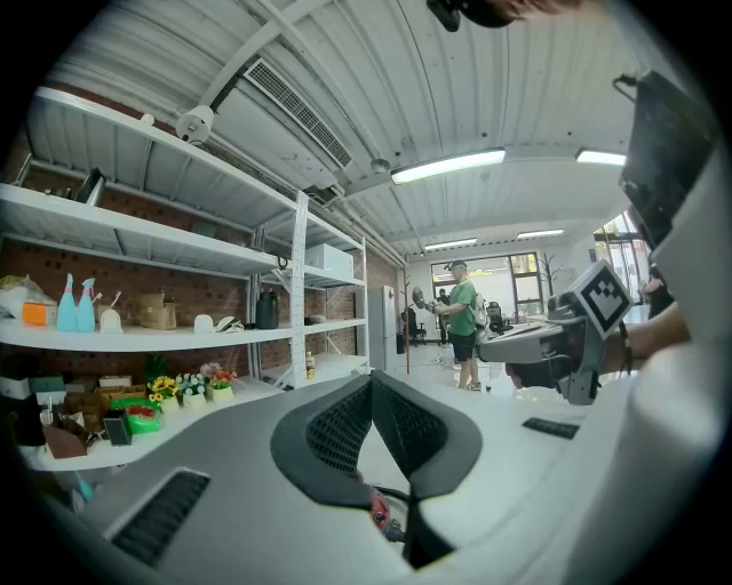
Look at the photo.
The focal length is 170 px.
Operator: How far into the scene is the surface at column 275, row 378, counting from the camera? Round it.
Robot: about 1.2 meters
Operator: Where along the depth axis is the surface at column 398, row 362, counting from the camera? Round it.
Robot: about 3.4 meters
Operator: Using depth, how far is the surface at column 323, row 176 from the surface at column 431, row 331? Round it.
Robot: about 5.1 meters
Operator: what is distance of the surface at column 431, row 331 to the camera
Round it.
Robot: about 5.2 meters
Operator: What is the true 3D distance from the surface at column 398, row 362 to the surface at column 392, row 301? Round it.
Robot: about 1.4 meters
